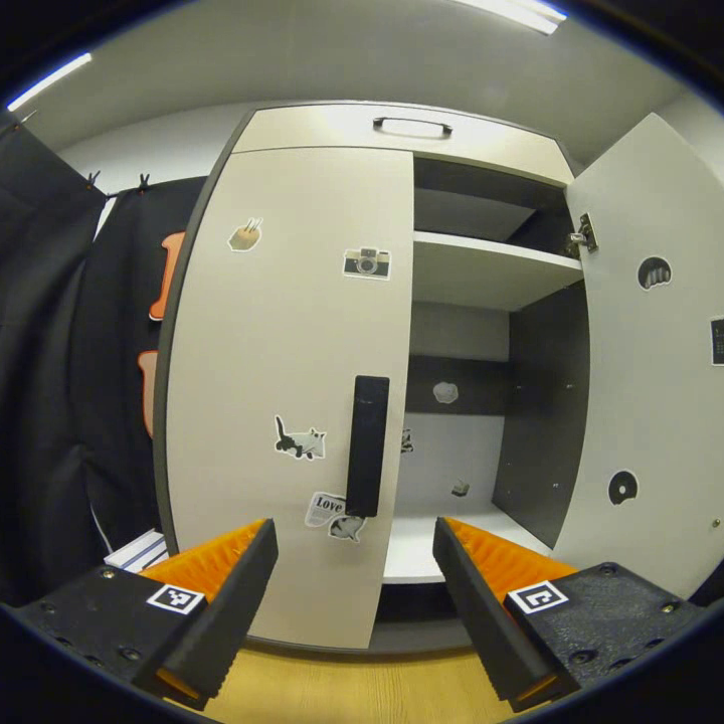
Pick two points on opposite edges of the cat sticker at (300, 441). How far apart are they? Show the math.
Physical span ≈ 5.1 cm
Endpoints: (277, 433), (324, 449)
Span in pixels = √((324 - 277)² + (449 - 433)²) = 50 px
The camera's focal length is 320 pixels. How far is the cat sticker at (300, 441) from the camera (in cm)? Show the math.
Depth = focal length × physical span / span in pixels = 320 × 5.1 / 50 = 32.6 cm
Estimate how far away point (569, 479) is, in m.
0.354
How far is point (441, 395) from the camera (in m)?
0.618
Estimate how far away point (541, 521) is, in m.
0.397
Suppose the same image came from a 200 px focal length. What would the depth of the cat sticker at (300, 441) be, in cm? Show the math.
Depth = focal length × physical span / span in pixels = 200 × 5.1 / 50 = 20.4 cm
